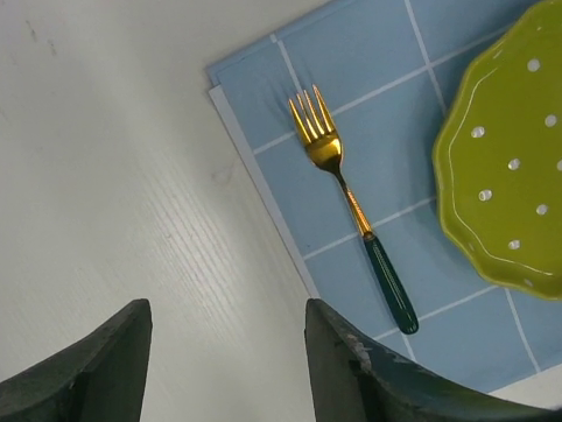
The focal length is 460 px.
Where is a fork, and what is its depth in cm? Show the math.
Location: (317, 133)
Opposite edges: (300, 92), (407, 334)
Size in the image = sqrt((407 - 300)**2 + (334 - 92)**2) = 265 px
Physical size ~ 18.9 cm
Distance = focal length * physical size / size in the image = 460 * 18.9 / 265 = 32.8 cm
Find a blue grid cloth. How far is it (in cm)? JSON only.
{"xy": [387, 50], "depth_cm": 29.0}
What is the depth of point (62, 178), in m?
0.310
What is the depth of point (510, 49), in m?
0.280
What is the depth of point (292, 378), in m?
0.352
